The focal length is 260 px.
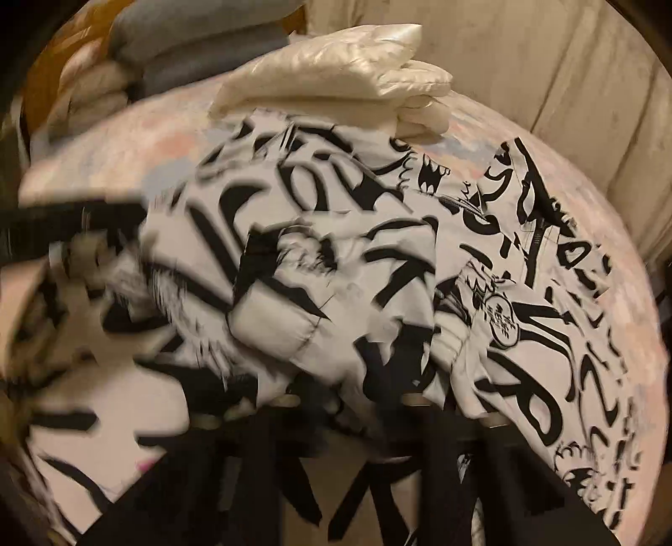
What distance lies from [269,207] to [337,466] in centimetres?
19.5

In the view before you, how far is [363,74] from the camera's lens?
0.752 feet

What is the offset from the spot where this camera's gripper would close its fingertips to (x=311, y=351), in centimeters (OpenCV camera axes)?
(-1.6, -0.4, 0.0)

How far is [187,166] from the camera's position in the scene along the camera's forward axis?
0.240 metres

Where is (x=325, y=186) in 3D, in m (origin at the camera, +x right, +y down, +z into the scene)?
(-0.015, -0.096, 0.231)

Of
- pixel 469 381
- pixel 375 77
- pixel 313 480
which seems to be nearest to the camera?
pixel 313 480

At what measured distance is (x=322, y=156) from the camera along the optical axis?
0.255 m

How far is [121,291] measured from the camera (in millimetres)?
142

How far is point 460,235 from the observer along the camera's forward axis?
0.245 m

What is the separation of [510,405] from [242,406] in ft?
0.631

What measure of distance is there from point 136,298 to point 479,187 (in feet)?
1.287

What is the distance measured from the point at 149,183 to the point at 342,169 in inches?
8.76

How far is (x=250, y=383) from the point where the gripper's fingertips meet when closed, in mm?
54

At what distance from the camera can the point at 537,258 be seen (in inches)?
10.22

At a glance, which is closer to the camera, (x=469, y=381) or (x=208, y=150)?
(x=469, y=381)

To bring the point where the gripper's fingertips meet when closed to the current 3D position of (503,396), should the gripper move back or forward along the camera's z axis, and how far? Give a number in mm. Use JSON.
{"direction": "forward", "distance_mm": 31}

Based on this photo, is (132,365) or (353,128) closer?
(132,365)

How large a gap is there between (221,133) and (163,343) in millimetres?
295

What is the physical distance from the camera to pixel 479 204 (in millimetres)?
281

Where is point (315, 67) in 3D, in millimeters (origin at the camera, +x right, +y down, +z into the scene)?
(-31, -268, 228)

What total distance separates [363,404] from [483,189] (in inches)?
12.43

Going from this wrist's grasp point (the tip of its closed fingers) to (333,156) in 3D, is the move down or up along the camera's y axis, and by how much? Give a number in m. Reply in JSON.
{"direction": "up", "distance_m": 0.180}

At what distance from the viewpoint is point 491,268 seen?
231mm

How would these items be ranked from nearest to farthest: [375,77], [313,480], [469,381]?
[313,480] < [469,381] < [375,77]

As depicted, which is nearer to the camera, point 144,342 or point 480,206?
point 144,342

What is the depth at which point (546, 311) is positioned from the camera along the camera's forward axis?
21.4 centimetres

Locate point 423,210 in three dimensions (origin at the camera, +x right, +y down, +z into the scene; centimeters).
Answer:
(8.6, -8.1, 25.2)
